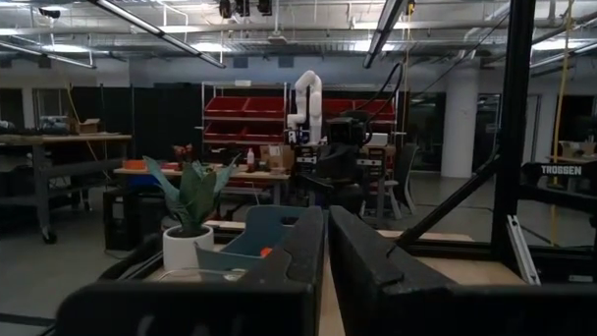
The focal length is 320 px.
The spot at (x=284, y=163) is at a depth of 3.03 m.
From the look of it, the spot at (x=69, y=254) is 2.75 m from the camera.
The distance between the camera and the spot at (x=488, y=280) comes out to 0.62 m.
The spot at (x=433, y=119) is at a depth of 4.83 m.
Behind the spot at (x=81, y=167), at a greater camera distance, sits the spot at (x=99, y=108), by 0.70 m.
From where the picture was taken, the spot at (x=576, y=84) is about 4.49 m away.
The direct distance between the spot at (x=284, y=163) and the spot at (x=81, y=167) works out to 2.23 m.
